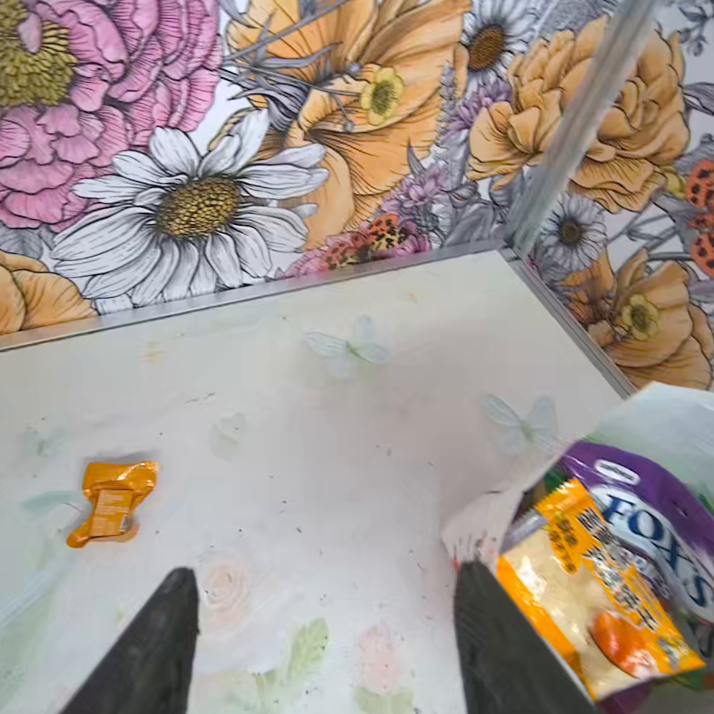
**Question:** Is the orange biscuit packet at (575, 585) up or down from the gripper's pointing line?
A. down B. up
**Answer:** A. down

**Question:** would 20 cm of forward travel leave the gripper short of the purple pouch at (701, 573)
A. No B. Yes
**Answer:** A. No

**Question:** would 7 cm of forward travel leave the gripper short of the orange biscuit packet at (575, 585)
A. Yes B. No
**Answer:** A. Yes

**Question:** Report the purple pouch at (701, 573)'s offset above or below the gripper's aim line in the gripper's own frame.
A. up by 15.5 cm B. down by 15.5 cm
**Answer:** B. down by 15.5 cm

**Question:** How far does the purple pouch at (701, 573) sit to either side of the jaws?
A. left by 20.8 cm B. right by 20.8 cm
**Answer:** B. right by 20.8 cm

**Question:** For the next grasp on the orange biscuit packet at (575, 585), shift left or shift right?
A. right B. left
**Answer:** A. right

